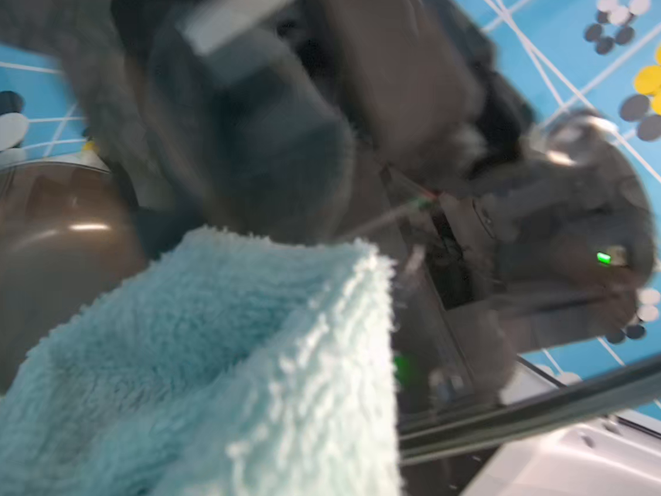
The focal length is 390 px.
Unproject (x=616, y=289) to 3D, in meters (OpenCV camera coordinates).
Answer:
(0.093, 0.013, 0.149)

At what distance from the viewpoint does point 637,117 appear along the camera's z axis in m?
0.503

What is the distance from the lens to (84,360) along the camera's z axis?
6.7 centimetres

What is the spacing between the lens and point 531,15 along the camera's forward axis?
49.3cm

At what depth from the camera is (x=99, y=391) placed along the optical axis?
0.067 metres

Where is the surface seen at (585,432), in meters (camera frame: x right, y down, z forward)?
(0.111, 0.078, 0.197)

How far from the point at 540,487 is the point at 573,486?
1.3 cm

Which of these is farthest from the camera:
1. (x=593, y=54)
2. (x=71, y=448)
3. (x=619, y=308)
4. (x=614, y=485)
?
(x=593, y=54)

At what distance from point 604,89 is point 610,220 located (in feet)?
1.461

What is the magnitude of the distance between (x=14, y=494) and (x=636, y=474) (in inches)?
8.91

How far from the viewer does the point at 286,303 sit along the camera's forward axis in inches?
2.55

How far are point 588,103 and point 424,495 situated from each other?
0.481 m

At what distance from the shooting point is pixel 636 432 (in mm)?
209

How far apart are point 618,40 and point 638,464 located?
1.495ft

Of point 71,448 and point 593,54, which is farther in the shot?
point 593,54

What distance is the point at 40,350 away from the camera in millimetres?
67

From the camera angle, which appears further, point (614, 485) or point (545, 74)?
point (545, 74)

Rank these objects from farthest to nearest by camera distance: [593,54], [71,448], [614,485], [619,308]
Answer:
[593,54]
[614,485]
[619,308]
[71,448]

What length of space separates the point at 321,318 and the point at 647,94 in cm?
57.8

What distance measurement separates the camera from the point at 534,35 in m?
0.499

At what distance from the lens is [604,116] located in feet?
1.667

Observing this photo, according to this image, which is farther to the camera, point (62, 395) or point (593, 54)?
point (593, 54)

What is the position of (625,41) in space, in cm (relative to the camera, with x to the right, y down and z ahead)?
(31.3, -21.1, 48.5)
